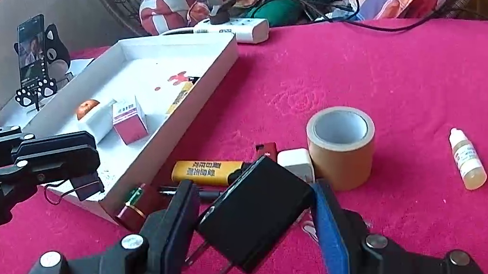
So between the black plug adapter and the tape roll, which one is the smaller item in reality?
the black plug adapter
In terms of the image's left and right, which way does the black plug adapter go to reach the red-and-white box @ (129, 121)?
left
To get the tape roll over to the small dropper bottle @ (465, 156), would it have to go right or left in the image?
right
Suppose the red-and-white box @ (129, 121) doesn't move. Would the small dropper bottle have to travel farther from the camera or closer to the camera to reach it?
farther
